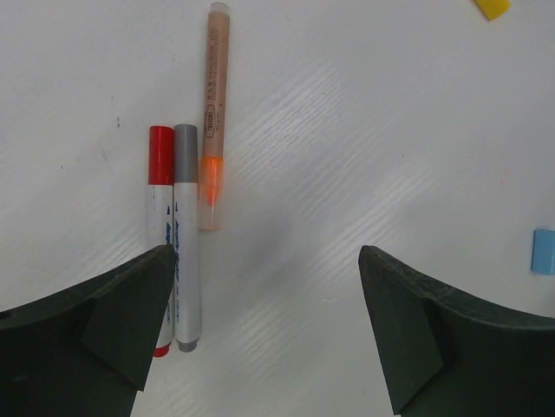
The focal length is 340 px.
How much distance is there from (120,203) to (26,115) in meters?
0.062

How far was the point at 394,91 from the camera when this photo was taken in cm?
20.6

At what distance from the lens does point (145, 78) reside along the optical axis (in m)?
0.178

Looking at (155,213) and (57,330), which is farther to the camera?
(155,213)

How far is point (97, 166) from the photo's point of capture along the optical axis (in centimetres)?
17.6

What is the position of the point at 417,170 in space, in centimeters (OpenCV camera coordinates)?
(8.7, -2.7, 21.3)

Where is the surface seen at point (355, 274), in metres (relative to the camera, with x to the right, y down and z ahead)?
(0.046, 0.037, 0.210)

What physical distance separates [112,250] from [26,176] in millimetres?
55

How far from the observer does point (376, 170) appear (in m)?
0.208

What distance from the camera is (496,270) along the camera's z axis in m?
0.230

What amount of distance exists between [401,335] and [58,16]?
21.0 centimetres

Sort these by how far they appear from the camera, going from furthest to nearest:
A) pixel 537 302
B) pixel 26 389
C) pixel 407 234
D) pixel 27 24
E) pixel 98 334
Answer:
1. pixel 537 302
2. pixel 407 234
3. pixel 27 24
4. pixel 98 334
5. pixel 26 389

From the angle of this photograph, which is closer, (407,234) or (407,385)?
(407,385)

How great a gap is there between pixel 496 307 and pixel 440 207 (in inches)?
5.95

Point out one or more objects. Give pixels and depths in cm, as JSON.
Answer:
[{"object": "red-capped pen", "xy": [159, 217], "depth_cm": 17.6}, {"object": "table", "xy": [347, 129], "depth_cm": 20.2}, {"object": "orange pen", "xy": [213, 104], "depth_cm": 17.8}, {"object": "grey-capped pen", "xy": [185, 252], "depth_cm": 18.0}]

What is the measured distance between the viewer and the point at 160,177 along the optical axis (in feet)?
0.571

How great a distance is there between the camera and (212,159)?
17.9 cm

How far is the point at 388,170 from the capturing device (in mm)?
209
